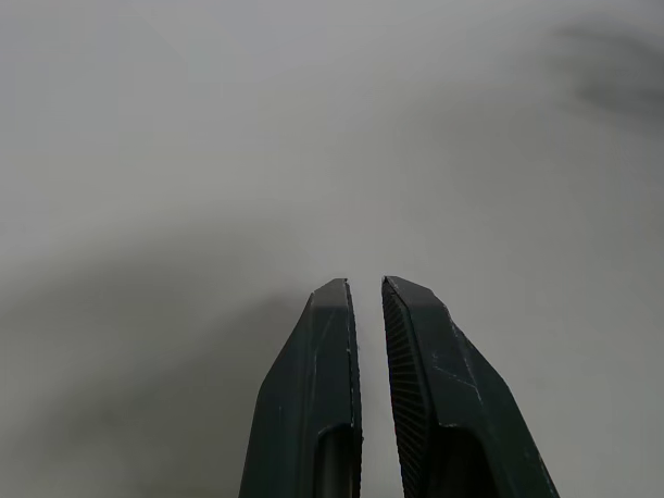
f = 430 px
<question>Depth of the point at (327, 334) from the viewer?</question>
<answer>7.1 cm</answer>
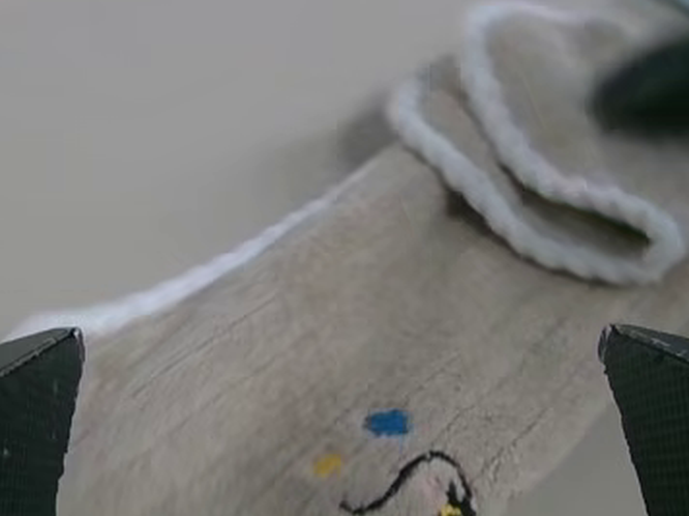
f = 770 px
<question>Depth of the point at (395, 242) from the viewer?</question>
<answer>22.7 cm</answer>
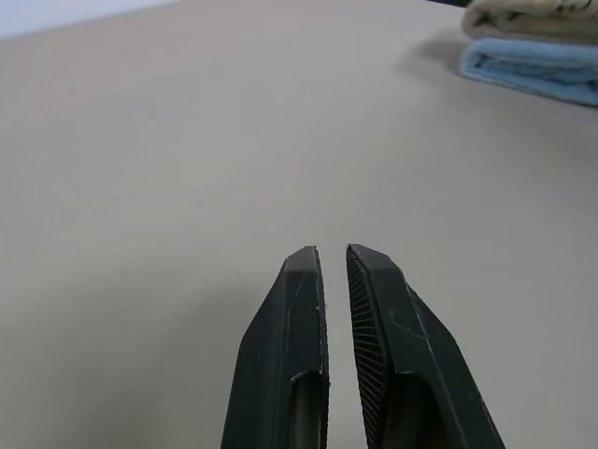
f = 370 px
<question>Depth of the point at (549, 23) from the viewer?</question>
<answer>31.9 cm</answer>
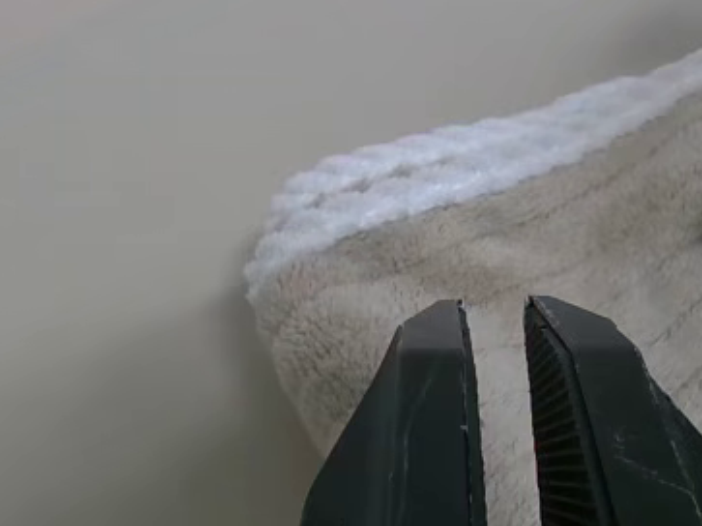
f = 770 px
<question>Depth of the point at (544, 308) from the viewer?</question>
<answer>8.9 cm</answer>
